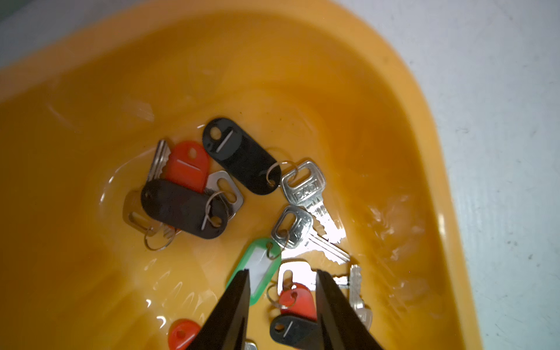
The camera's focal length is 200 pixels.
How far is the green tag located at <260, 269> from the end effector fingertips? Round it.
1 inch from the fingertips.
Work out whether, in its camera frame, the gripper shifts up or down to point straight at the red tag located at <299, 300>.
Needs to go down.
